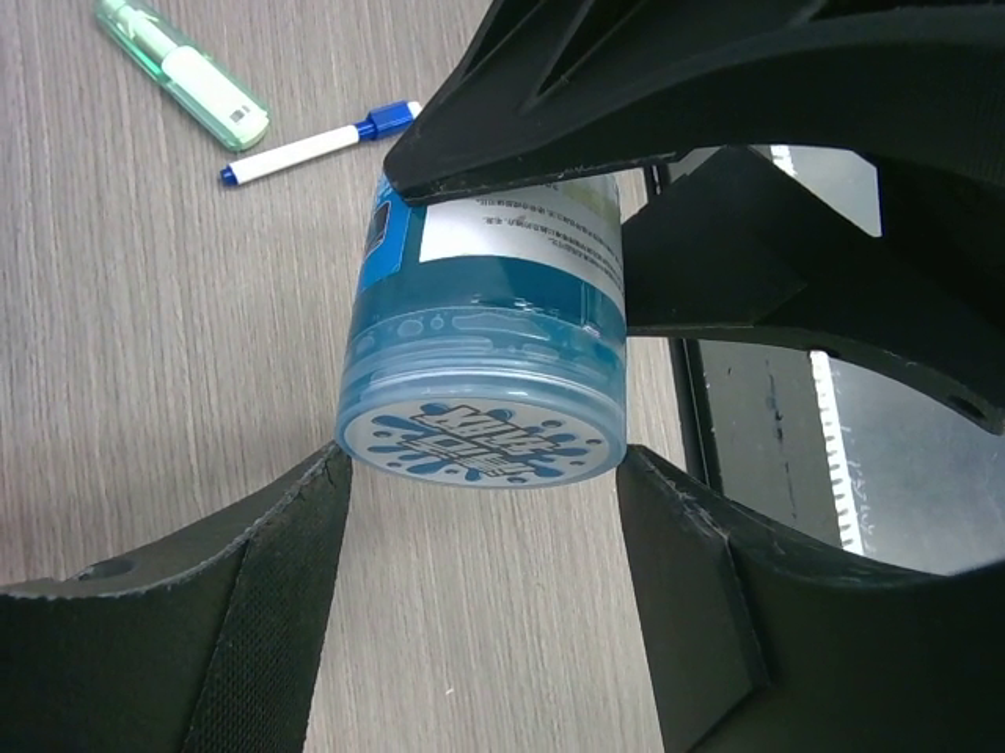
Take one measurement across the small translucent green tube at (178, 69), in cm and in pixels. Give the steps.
Real size ≈ 2.4 cm
Opposite edges: (163, 86), (199, 48)
Apparent size = sqrt((199 - 163)^2 + (86 - 48)^2) = 52 px
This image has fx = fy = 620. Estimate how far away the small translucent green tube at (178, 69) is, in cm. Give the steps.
Distance from the camera = focal length * real size / apparent size = 620 * 2.4 / 52 = 28.6 cm
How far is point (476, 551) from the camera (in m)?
0.33
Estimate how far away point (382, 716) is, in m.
0.29
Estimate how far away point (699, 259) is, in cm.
16.3
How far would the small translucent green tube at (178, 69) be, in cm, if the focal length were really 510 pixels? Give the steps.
Distance from the camera = focal length * real size / apparent size = 510 * 2.4 / 52 = 23.5 cm
